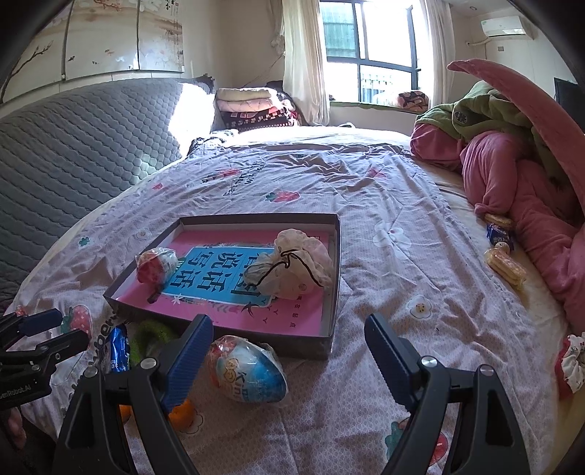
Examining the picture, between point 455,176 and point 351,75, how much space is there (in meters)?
2.992

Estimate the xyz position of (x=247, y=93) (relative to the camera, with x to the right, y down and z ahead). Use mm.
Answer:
(-359, -1367, 1502)

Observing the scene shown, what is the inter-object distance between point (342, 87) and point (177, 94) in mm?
2544

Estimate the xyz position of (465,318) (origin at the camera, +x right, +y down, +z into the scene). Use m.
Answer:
(0.205, 0.073, 0.195)

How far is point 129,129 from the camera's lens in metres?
0.734

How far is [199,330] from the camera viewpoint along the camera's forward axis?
96 millimetres

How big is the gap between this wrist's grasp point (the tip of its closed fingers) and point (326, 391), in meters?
0.088

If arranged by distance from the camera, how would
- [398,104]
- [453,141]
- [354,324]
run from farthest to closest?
[398,104] > [453,141] > [354,324]

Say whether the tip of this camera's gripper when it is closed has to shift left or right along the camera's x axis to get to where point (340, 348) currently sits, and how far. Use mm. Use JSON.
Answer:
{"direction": "right", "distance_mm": 46}

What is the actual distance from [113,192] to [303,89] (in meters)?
2.253

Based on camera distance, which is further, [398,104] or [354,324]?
[398,104]

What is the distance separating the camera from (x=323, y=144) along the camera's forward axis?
0.812 metres

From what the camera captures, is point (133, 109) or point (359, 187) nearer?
point (359, 187)

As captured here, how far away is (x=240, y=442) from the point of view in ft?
0.428

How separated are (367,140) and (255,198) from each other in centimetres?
77.3

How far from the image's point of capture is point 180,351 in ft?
0.252

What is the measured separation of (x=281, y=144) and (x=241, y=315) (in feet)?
2.912

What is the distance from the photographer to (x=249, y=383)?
134 mm

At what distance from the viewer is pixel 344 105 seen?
7.299 feet

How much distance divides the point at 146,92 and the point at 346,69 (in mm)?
2901

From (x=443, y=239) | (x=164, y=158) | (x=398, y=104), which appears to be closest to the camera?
(x=443, y=239)

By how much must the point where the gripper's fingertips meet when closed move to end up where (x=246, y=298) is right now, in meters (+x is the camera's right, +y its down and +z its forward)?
(-0.052, 0.013, 0.126)

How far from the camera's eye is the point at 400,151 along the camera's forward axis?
2.442 ft

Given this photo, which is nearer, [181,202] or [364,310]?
[364,310]

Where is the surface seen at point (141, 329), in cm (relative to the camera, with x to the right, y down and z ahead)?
(-16.4, 8.1, 19.8)

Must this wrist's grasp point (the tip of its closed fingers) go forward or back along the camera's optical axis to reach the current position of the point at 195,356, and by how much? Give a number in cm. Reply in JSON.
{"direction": "back", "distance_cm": 4.2}

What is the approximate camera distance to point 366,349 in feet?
0.627
